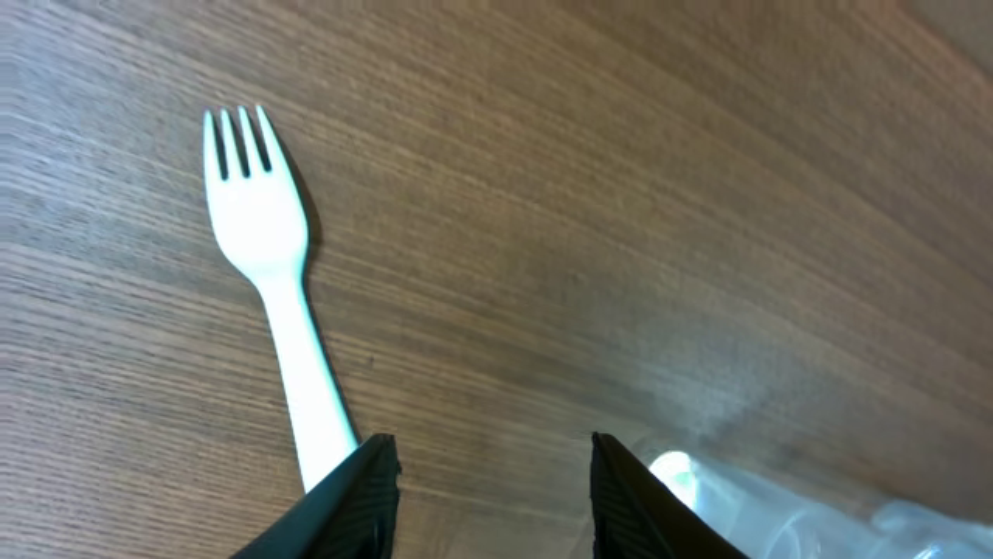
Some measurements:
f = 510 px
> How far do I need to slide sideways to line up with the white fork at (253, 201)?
left: 7.7 centimetres
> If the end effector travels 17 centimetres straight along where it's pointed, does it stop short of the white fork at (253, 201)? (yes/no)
no
